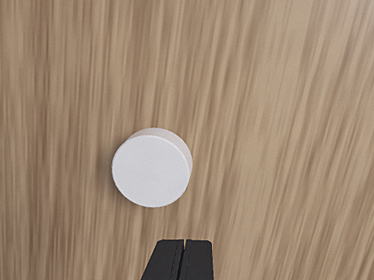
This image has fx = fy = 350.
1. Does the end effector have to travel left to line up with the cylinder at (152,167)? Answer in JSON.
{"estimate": true}
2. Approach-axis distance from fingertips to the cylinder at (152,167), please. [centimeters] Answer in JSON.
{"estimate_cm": 14.6}
